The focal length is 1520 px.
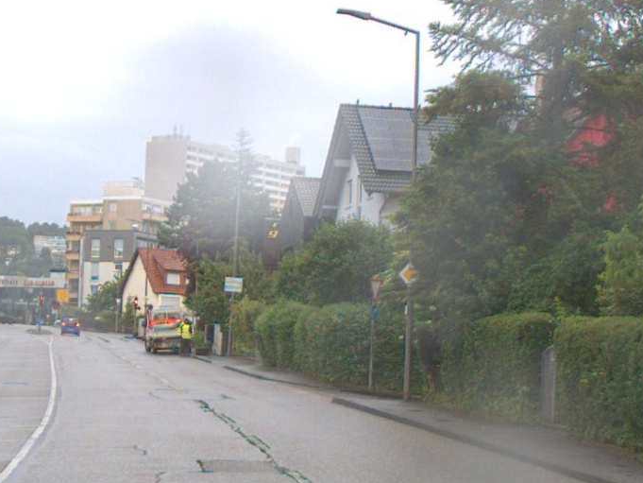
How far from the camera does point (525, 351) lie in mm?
26418

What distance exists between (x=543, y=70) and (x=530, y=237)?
165 inches

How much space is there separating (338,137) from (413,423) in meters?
44.6

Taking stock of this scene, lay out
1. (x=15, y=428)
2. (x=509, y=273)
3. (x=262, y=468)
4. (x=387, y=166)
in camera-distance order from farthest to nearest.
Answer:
(x=387, y=166) > (x=509, y=273) > (x=15, y=428) > (x=262, y=468)

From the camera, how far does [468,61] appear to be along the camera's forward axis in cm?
3322

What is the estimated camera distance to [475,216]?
3188 centimetres

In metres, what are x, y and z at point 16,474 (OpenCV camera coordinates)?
(-3.35, 2.43, 16.48)

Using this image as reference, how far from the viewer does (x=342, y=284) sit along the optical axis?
160 ft

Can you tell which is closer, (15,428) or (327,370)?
(15,428)

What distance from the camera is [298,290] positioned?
5714 cm

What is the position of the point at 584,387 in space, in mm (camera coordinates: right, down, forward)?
(3857, 2046, 22744)

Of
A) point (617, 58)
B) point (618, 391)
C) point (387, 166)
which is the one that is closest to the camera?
point (618, 391)

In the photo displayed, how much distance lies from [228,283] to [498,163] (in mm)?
41263

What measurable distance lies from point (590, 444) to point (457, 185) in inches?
400

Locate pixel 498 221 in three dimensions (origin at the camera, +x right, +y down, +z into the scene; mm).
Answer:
(3525, -363, 31100)

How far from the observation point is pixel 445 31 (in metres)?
32.3

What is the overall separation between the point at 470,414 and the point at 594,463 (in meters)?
10.6

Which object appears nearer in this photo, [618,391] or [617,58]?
[618,391]

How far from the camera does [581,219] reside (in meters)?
29.3

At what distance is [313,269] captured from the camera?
160 feet

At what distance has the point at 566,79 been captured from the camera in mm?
32519

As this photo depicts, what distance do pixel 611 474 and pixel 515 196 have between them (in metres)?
15.8

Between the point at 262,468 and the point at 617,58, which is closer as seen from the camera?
the point at 262,468
